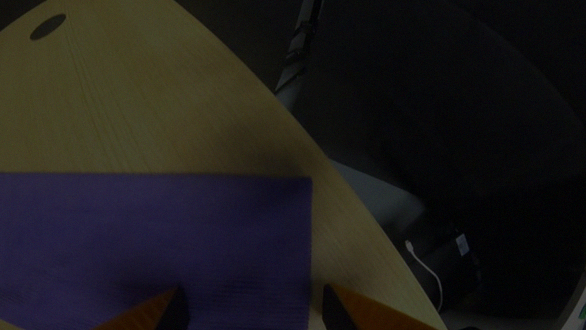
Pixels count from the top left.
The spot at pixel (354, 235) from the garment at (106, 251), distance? 5.8 inches
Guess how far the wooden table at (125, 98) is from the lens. 6.4 inches
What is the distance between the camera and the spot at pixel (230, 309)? 5.0 inches
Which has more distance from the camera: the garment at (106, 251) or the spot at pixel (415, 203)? the spot at pixel (415, 203)
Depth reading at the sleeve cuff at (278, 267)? 5.5 inches
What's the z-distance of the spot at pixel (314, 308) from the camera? 5.3 inches
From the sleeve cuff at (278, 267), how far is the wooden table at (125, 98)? 6.5 inches
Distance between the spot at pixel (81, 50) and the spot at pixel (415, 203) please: 33.0 inches
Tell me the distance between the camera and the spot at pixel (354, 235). 6.0 inches
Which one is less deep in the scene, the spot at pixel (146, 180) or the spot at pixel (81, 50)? the spot at pixel (146, 180)
